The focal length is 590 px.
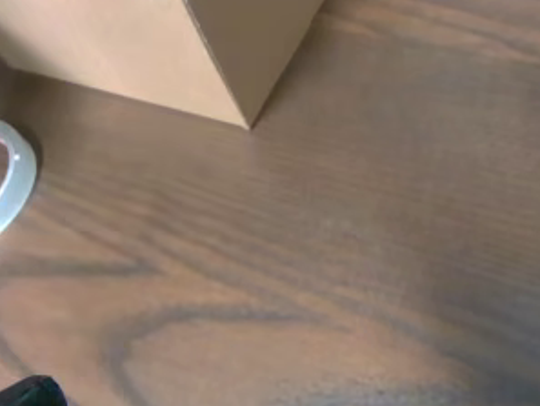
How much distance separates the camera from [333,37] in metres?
0.367

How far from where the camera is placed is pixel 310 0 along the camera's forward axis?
1.201 ft

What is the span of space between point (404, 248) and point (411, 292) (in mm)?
23

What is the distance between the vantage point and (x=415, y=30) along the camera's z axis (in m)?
0.352

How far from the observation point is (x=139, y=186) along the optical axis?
0.347 meters

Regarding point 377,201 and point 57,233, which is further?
point 57,233

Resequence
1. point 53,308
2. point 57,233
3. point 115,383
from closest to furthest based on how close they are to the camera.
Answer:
point 115,383
point 53,308
point 57,233

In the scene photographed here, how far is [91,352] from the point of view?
0.303 metres

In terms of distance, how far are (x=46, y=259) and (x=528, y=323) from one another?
251mm

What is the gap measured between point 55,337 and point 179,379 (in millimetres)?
73

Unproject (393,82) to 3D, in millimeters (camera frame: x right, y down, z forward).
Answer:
(72, -70, 336)

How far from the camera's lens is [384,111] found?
1.074ft

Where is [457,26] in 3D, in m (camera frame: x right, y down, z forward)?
(0.113, -0.107, 0.345)

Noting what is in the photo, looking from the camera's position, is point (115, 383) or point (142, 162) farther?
point (142, 162)

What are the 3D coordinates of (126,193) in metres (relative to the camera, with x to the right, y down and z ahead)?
(-0.079, -0.005, 0.347)

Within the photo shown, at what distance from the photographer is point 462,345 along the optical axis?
25.3 centimetres

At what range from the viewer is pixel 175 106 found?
366mm

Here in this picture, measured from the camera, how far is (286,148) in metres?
0.333

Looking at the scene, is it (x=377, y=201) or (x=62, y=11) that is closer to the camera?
(x=377, y=201)

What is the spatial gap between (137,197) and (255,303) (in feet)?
0.325

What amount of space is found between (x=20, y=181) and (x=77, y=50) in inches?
3.26

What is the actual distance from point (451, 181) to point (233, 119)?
0.423 feet

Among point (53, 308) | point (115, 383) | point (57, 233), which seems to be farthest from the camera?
point (57, 233)
